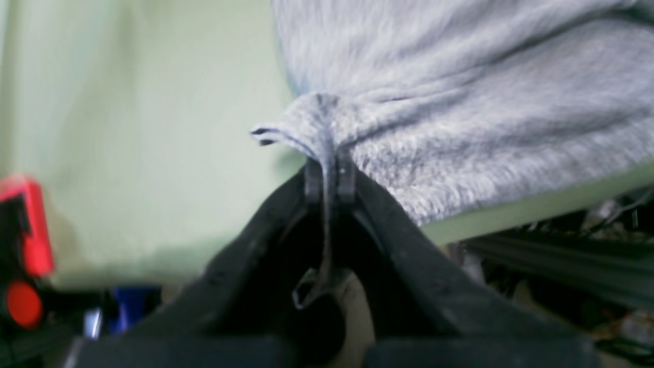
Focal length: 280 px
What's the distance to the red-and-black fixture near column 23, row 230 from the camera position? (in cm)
That's 17.4cm.

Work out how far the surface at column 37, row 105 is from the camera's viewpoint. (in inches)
Looks like 7.6in.

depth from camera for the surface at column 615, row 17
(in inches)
Maybe 5.9in.

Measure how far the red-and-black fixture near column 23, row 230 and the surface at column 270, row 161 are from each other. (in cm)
approx 16.5cm

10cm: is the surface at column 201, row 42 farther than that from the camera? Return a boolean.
true

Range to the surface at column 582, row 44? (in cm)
The camera is 15.1cm from the surface at column 582, row 44.

